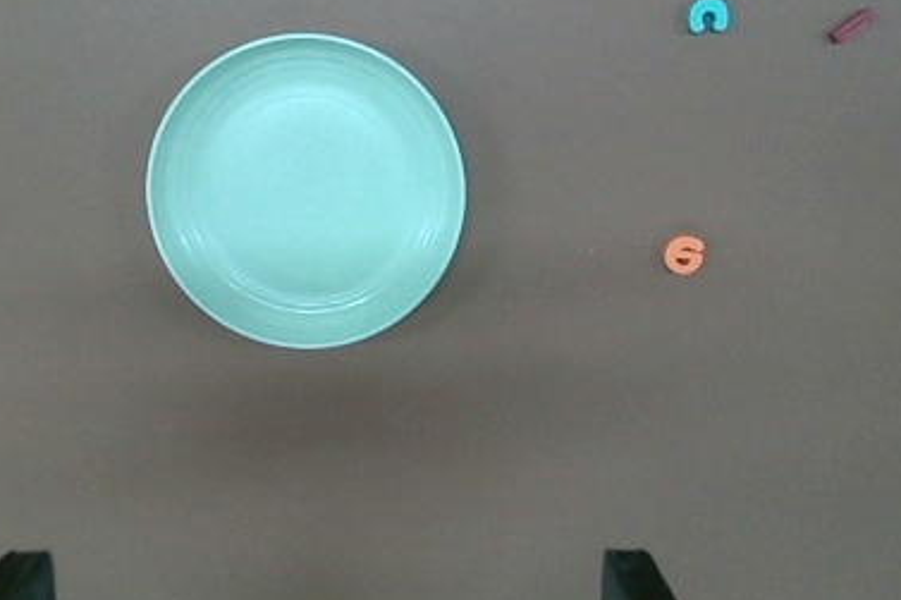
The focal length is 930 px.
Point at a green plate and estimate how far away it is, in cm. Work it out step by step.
Position in the image: (304, 161)
Edges: (146, 191), (464, 191)
Size in the image = 464 - 146 = 318 px
True size ~ 19.7 cm
Distance = focal length * true size / size in the image = 930 * 19.7 / 318 = 57.6 cm
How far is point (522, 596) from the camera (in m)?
0.656
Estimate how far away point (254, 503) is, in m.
0.639
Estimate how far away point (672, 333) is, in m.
0.620
